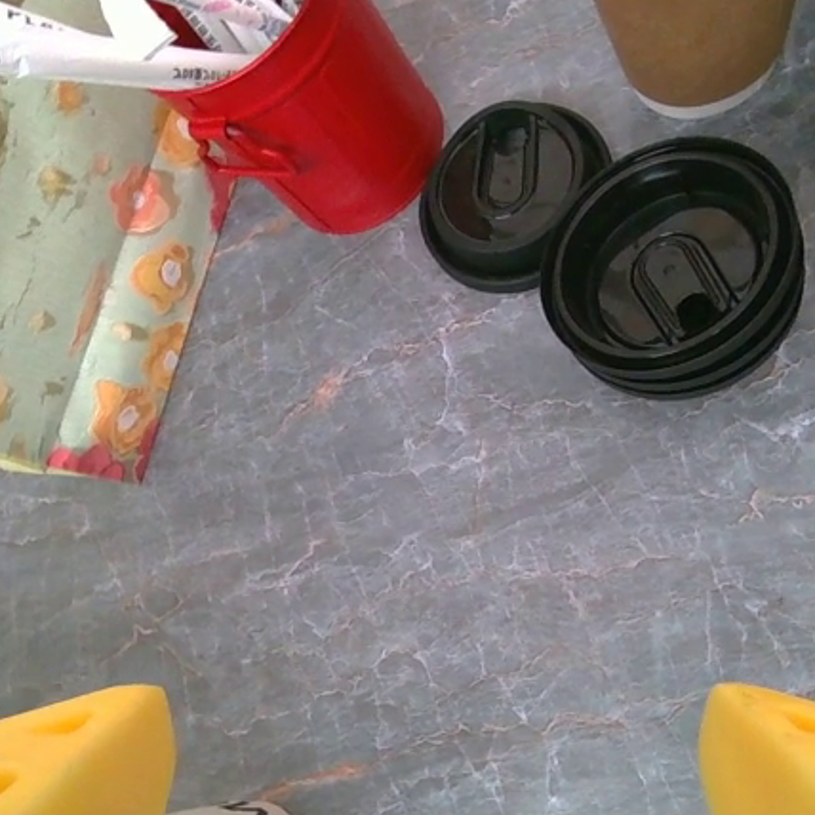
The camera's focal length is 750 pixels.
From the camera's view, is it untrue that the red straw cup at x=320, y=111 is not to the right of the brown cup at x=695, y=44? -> no
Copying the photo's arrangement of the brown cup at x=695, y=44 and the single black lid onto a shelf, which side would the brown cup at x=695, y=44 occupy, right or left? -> right
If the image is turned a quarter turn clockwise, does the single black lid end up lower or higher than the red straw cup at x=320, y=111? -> lower
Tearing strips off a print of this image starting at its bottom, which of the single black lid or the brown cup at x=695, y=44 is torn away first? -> the single black lid
